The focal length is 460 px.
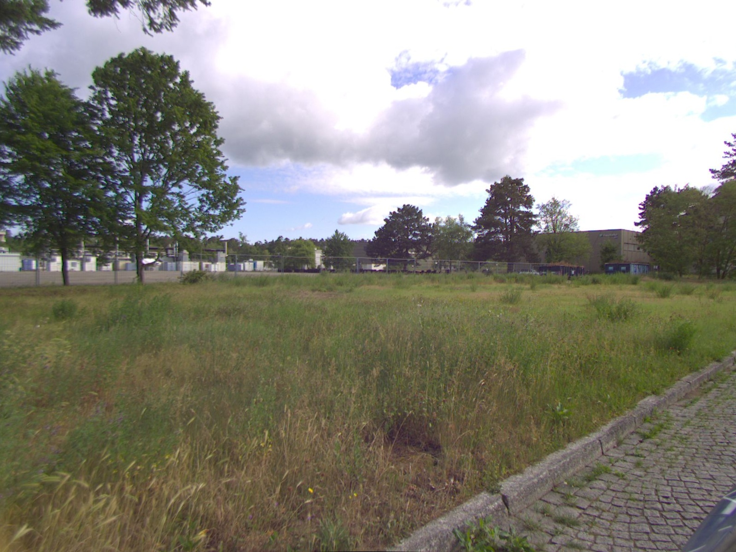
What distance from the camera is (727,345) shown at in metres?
8.00

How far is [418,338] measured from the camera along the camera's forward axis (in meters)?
6.54

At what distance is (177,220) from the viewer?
24778 mm

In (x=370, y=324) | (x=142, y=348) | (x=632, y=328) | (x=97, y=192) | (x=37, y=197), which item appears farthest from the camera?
(x=37, y=197)

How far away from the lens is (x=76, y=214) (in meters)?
23.4

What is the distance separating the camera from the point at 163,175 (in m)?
22.7

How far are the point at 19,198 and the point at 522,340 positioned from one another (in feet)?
74.8

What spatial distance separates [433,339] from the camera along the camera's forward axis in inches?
258

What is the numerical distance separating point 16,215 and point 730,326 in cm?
2515

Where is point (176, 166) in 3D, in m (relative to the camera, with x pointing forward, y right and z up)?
(22.73, -9.53, 5.24)

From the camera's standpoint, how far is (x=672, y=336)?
7470 millimetres

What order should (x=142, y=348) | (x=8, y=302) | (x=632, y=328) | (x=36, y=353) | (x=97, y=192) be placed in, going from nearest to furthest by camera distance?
(x=36, y=353)
(x=142, y=348)
(x=632, y=328)
(x=8, y=302)
(x=97, y=192)

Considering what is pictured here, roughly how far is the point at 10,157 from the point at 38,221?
12.7 ft

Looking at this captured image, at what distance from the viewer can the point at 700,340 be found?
7753mm

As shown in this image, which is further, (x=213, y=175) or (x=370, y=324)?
(x=213, y=175)

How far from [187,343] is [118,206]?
17653mm

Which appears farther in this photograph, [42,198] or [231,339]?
[42,198]

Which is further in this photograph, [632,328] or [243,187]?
[243,187]

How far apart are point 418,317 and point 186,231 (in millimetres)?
16852

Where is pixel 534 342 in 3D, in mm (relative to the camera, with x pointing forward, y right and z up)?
(6620, 2411, -927)

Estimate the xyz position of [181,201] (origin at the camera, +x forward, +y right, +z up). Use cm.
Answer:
(2113, -863, 333)

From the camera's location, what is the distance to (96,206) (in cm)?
1974

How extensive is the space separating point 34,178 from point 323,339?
19403 millimetres
